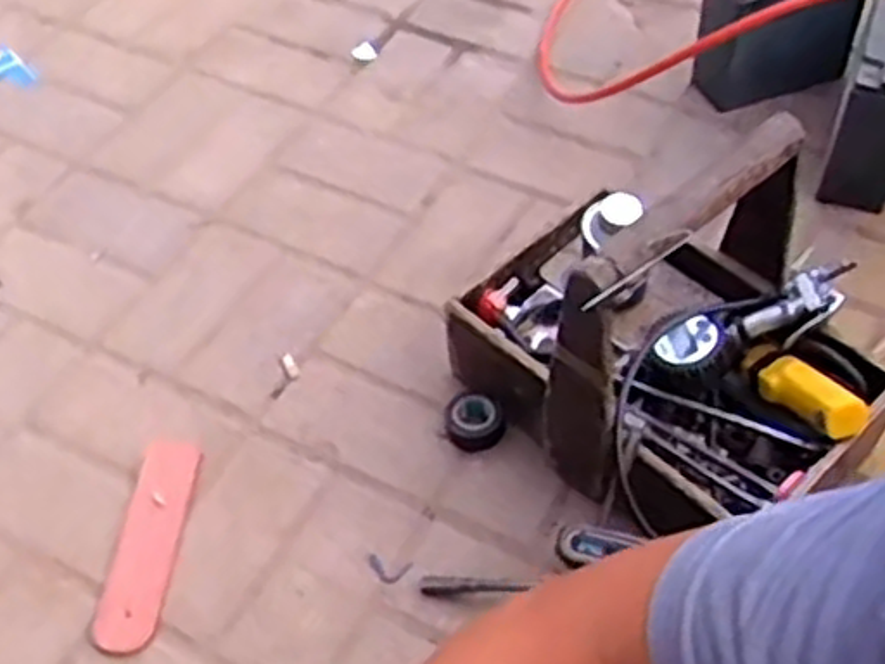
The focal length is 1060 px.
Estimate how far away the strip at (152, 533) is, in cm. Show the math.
Edge pixels: (181, 441), (114, 654)
Actual size ~ 19.4 cm
Apparent size = sqrt((181 - 114)**2 + (654 - 441)**2) = 223 px
Distance from the camera = focal length * actual size / apparent size = 1060 * 19.4 / 223 = 92.2 cm
